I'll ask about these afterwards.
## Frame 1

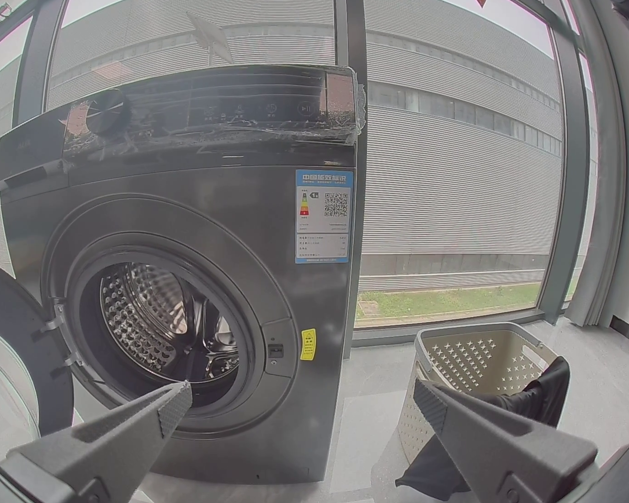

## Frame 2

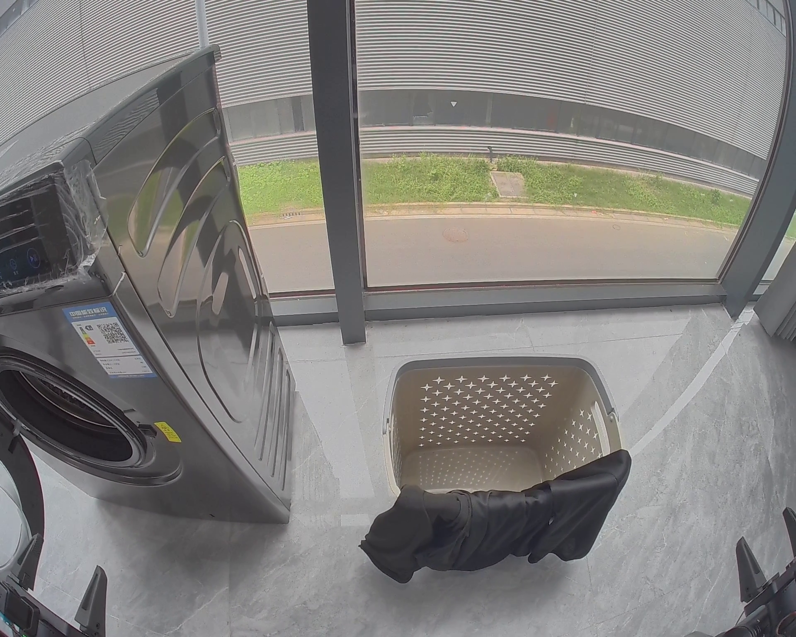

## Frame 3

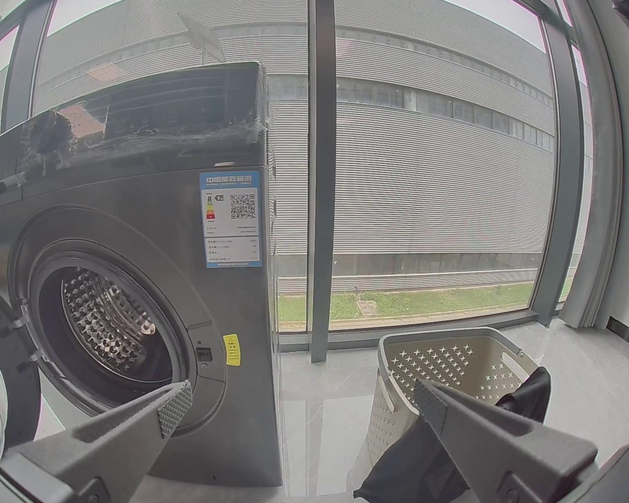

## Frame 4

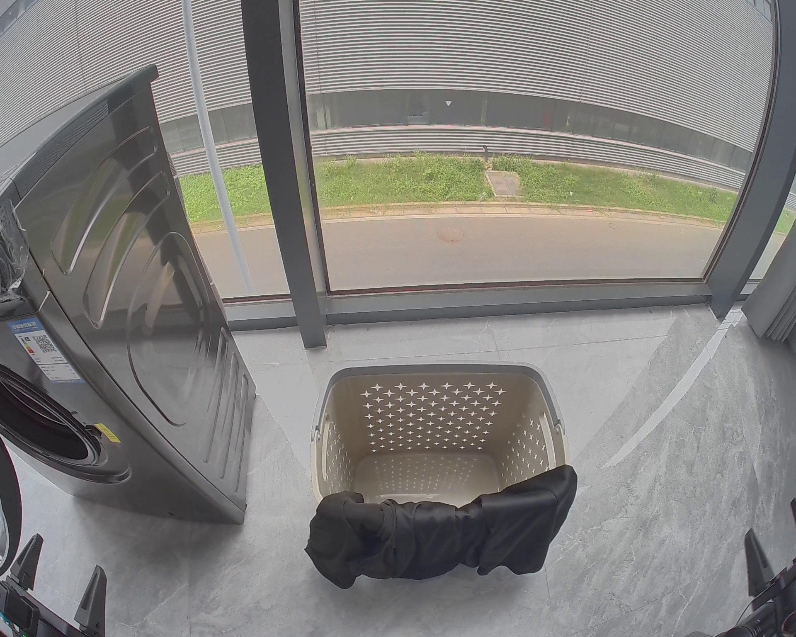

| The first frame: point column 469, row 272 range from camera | 1109 mm |
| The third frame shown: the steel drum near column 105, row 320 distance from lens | 402 mm |
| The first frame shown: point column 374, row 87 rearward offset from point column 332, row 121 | 592 mm |
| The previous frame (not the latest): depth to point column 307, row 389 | 781 mm |
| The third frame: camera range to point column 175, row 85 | 204 mm |
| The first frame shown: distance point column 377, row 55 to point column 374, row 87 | 138 mm |
